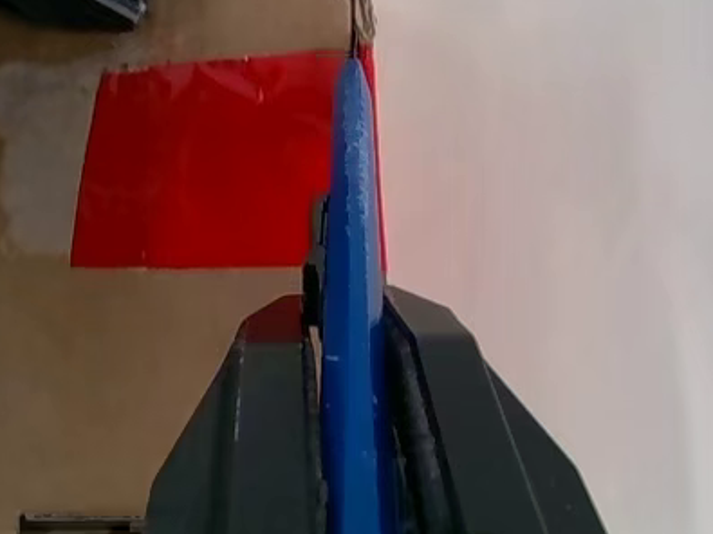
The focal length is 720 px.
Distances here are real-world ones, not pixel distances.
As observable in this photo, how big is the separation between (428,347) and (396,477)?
0.045ft

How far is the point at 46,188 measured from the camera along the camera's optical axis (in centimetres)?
13.8

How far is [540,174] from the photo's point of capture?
20.7 centimetres

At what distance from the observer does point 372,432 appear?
0.068m

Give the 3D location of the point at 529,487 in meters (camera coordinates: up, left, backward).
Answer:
(-0.019, -0.015, -0.063)

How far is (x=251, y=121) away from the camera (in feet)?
0.469

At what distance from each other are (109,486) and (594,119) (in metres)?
0.165

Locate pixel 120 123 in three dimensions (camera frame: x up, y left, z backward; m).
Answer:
(0.029, 0.048, -0.142)

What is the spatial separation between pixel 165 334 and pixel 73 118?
0.166ft

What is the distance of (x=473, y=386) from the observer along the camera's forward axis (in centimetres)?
7.0

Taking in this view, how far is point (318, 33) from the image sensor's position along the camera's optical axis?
0.488 ft

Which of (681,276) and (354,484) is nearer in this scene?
(354,484)

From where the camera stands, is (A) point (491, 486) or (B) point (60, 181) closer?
(A) point (491, 486)

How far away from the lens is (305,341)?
0.251 feet

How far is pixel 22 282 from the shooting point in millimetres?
132

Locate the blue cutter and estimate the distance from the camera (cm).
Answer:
[352, 367], 7.2 cm

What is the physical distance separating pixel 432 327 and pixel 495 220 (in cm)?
13.2

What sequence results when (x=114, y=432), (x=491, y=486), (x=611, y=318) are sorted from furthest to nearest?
(x=611, y=318)
(x=114, y=432)
(x=491, y=486)
